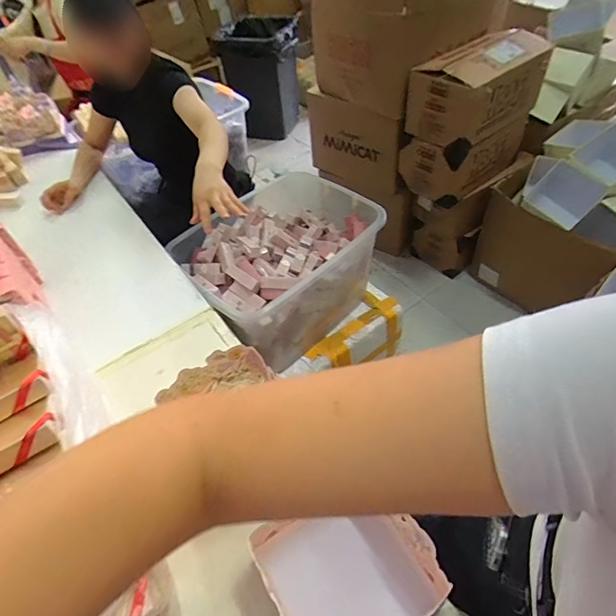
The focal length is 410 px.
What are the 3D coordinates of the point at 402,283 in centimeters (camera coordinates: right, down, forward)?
(43.9, -11.3, 191.5)

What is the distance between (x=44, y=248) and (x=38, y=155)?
1.661 ft

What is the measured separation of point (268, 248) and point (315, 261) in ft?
0.507

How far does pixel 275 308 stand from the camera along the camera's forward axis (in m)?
1.095

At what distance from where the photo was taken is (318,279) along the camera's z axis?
1.133 meters

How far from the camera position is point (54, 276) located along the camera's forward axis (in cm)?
103.2

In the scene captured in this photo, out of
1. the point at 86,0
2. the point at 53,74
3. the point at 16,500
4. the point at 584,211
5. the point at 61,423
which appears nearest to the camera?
the point at 16,500

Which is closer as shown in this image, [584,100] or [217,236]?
[217,236]

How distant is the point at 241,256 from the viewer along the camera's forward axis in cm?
123.3

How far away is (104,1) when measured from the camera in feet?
3.467

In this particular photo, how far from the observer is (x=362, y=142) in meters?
1.612

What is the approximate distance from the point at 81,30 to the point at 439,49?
1233 mm

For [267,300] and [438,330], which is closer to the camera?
[267,300]

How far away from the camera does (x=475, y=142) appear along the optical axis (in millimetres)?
1436

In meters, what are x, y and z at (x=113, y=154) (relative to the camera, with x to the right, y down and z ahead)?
(-0.766, -0.602, 1.621)

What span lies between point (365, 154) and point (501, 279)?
74.9 cm

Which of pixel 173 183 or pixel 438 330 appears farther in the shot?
pixel 438 330

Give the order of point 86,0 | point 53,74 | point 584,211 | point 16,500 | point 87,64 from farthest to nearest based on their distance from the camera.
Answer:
point 53,74, point 584,211, point 87,64, point 86,0, point 16,500

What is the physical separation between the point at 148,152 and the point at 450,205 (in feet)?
3.646

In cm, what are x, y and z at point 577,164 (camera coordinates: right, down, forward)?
(91.3, -48.5, 139.8)

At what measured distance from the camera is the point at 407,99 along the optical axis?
1.379 meters

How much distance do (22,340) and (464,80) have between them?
51.26 inches

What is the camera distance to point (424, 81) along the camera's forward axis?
131.4cm
